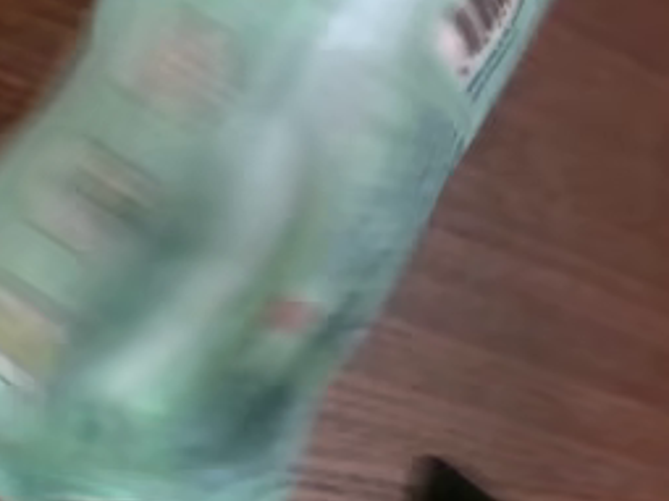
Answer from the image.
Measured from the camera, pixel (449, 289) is 17.9 cm away.
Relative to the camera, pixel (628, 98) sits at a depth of 18.7 cm.
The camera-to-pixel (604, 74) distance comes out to 18.2 cm.
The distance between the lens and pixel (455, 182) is 17.2 cm.
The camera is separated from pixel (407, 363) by 17.9 cm.
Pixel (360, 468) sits 18.1 cm from the camera.
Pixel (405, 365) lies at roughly 17.9 cm from the camera.
